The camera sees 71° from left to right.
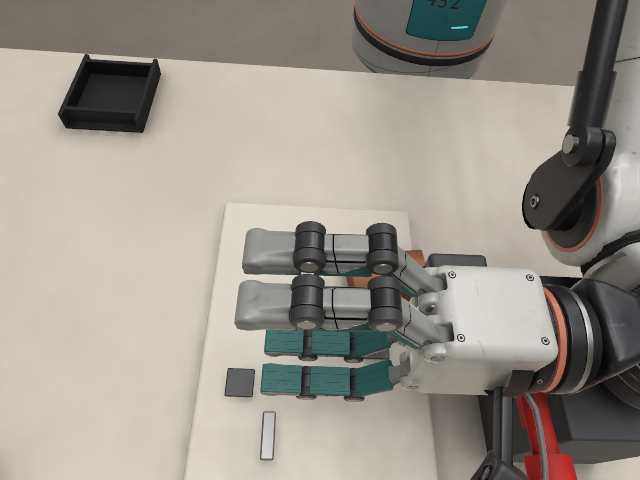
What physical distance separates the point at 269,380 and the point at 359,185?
1.039ft

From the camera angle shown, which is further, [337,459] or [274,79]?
[274,79]

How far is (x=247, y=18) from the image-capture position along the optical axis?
6.656 ft

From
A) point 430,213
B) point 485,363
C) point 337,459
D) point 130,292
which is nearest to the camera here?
point 485,363

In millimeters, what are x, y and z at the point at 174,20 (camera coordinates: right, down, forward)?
(-646, -975, 1984)

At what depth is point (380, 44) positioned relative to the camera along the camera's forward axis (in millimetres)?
863

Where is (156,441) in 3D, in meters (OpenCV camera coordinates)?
(-0.145, 0.179, 0.397)

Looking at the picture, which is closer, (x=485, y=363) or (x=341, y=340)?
(x=485, y=363)

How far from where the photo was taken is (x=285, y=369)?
1.029ft

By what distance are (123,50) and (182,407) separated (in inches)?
72.98

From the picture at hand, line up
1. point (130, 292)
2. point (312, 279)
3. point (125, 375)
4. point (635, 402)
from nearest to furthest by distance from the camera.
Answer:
point (312, 279), point (635, 402), point (125, 375), point (130, 292)

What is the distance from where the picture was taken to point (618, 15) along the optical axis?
0.768ft

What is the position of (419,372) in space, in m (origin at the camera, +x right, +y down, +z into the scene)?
(0.058, 0.078, 0.262)

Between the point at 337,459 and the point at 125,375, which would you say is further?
the point at 125,375

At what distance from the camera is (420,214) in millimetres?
548

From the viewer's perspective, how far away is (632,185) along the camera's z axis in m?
0.277

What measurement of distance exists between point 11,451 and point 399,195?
471mm

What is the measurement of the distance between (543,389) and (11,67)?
0.756 metres

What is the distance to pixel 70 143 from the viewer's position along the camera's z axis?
569 millimetres

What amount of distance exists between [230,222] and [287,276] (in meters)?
0.095

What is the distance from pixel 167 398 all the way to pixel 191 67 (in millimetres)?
473

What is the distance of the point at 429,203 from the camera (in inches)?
21.98

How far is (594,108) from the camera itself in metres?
0.245
